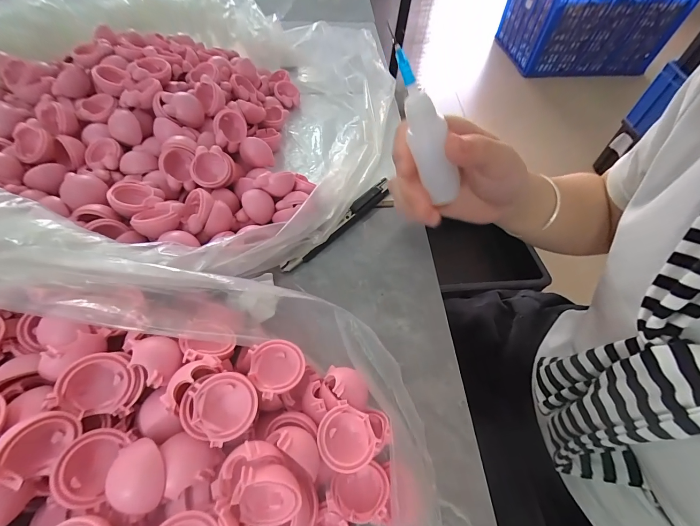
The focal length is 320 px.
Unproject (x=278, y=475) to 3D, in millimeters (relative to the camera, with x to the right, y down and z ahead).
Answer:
(-31, 92, 137)

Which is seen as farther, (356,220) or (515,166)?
(356,220)

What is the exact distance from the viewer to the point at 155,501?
5.42 inches

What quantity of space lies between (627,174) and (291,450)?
36.3cm

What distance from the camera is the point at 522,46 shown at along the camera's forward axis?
217.4 cm

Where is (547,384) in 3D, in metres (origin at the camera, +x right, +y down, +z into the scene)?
(0.168, 0.104, 0.275)

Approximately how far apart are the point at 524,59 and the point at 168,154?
2.631m

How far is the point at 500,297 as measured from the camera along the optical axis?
44.6 centimetres

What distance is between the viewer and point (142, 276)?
0.180m

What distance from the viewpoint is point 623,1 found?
1804 mm

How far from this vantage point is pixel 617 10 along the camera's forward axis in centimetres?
183.0

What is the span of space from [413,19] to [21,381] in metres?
1.730

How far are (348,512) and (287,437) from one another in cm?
5.1

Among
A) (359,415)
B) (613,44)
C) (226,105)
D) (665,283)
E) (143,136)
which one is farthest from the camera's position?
(613,44)

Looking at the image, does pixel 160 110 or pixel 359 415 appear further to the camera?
pixel 160 110

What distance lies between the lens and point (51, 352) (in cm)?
15.0

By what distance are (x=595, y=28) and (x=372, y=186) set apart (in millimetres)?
2501

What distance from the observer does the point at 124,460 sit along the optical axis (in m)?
0.141

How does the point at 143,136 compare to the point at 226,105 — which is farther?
the point at 226,105

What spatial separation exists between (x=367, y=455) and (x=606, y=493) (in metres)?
0.224

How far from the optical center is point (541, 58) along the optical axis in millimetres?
2026

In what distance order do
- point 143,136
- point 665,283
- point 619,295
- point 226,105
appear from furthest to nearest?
point 226,105, point 143,136, point 619,295, point 665,283

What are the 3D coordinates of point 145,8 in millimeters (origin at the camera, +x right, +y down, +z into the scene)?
(-262, -325, 397)
